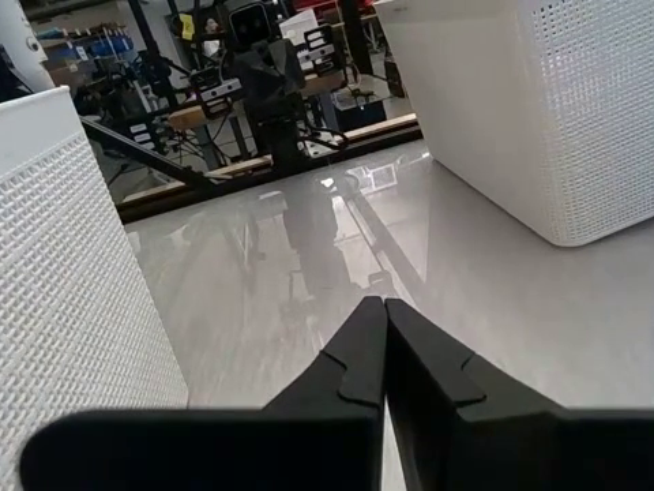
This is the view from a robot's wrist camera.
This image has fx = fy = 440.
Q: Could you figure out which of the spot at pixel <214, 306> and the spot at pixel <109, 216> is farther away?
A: The spot at pixel <214, 306>
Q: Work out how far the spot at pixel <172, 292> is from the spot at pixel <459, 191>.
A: 0.346 m
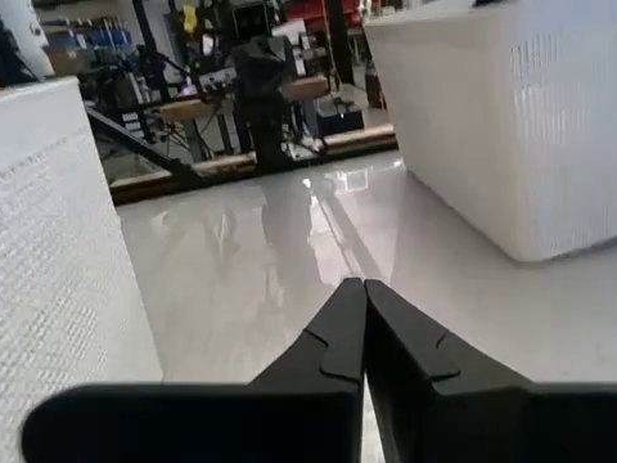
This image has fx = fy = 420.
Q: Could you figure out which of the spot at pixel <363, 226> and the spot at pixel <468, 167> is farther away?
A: The spot at pixel <363, 226>
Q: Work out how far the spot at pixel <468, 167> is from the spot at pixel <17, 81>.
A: 0.656 m
